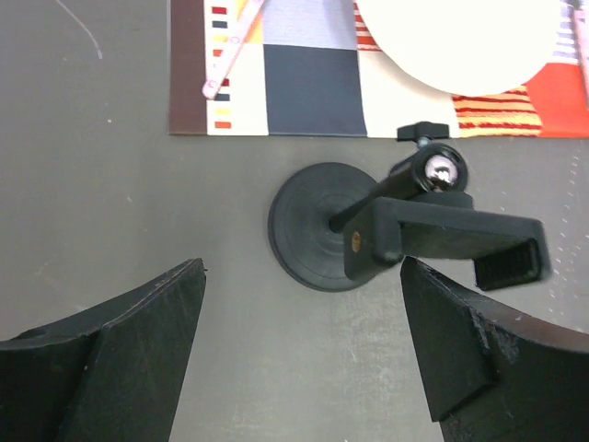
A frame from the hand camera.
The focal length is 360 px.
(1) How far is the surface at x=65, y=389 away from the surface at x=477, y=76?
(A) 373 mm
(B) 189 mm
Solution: A
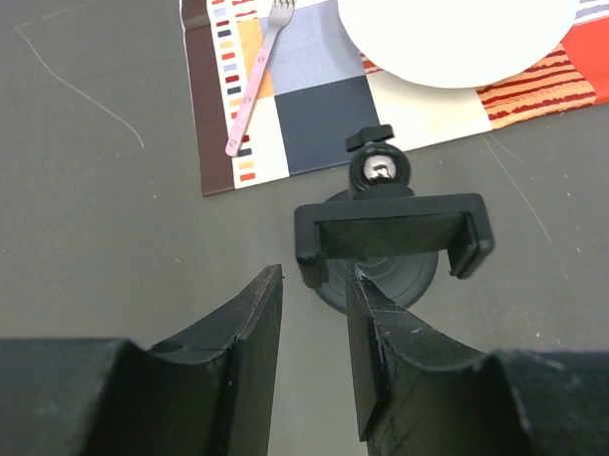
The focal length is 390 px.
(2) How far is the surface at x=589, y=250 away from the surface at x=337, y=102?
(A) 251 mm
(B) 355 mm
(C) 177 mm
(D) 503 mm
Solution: A
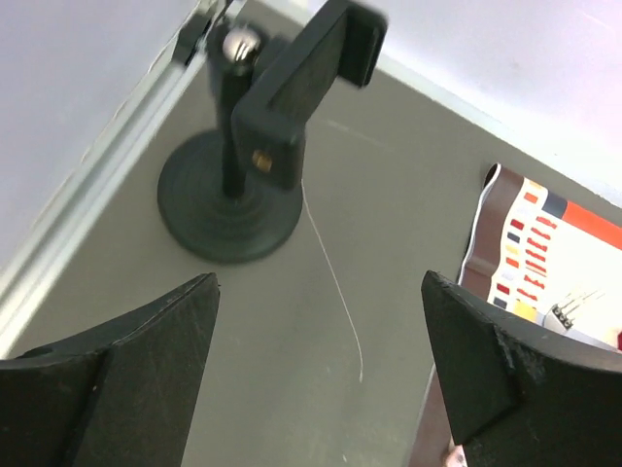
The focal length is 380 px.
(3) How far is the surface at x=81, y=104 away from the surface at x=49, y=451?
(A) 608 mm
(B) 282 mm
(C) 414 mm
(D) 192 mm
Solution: B
